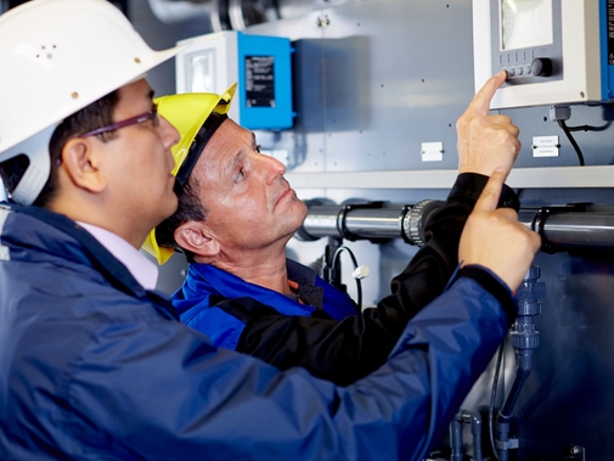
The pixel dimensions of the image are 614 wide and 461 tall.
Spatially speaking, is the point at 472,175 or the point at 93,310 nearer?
the point at 93,310

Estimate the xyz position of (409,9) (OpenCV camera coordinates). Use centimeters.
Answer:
(23, -49, 198)

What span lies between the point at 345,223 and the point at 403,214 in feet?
0.73

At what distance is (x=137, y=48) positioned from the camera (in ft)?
3.79

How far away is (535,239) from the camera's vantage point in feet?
3.73

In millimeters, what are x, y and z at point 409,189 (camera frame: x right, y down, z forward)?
(234, -95, 2034)

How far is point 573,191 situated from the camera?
1.65 m

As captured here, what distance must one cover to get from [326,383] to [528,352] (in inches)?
28.7

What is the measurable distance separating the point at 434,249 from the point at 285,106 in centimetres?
112

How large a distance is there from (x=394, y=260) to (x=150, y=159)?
3.55 feet

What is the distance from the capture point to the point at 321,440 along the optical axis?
3.14 feet

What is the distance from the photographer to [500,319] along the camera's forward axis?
1065 mm

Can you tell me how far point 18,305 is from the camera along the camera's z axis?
1010mm

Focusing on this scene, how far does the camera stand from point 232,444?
941mm

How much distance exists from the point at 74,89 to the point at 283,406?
47 cm

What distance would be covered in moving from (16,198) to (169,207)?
0.19 metres

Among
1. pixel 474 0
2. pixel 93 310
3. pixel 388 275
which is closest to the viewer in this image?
pixel 93 310

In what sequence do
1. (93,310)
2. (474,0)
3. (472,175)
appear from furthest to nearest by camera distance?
(474,0), (472,175), (93,310)

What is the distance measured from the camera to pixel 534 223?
5.18ft

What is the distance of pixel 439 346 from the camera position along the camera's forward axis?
3.35 ft

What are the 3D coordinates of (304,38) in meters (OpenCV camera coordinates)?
(-0.01, -0.51, 2.34)

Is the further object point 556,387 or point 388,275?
point 388,275

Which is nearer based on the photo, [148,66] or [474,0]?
[148,66]
